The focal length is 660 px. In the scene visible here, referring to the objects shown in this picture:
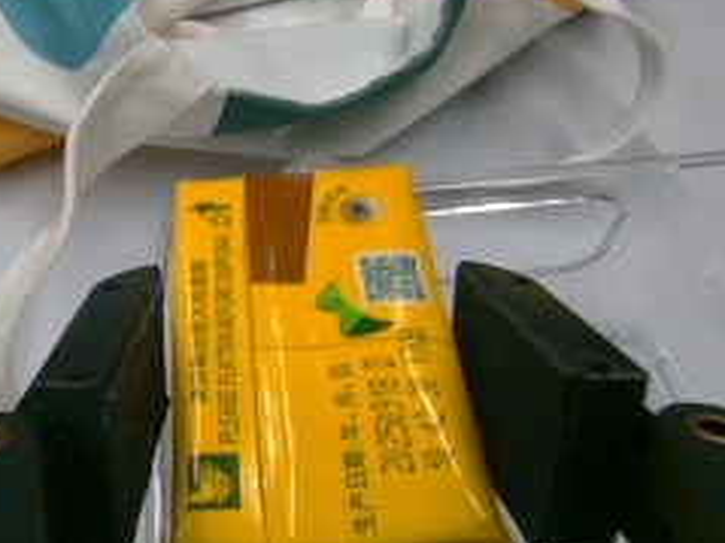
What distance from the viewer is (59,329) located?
0.220 meters

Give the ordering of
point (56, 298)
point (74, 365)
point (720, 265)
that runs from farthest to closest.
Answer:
point (720, 265), point (56, 298), point (74, 365)

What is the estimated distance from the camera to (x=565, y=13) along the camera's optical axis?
1.014 ft

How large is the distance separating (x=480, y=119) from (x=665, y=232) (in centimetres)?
9.1

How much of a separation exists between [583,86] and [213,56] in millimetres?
186

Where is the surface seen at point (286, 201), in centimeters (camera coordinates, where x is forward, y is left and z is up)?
(9.3, 1.1, 1.0)

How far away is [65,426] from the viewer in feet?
0.203

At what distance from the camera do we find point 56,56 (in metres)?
0.229

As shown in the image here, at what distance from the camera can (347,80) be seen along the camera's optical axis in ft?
0.822

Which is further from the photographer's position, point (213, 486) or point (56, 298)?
point (56, 298)

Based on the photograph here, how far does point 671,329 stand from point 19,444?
234mm

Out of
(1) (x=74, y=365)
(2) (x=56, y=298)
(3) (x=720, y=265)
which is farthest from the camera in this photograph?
(3) (x=720, y=265)

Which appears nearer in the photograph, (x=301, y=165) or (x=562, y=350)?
(x=562, y=350)

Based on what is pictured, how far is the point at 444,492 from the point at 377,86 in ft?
0.618

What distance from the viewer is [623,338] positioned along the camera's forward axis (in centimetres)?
24.2

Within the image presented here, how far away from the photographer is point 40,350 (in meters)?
0.213

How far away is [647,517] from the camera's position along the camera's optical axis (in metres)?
0.067

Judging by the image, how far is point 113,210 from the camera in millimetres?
257

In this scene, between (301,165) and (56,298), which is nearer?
(56,298)

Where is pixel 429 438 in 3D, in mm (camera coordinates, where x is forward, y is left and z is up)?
(72, -7, -18)

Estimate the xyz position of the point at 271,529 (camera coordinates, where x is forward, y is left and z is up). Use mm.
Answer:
(64, 9, -25)

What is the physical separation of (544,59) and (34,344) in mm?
277

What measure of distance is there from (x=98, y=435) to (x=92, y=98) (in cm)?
14.1
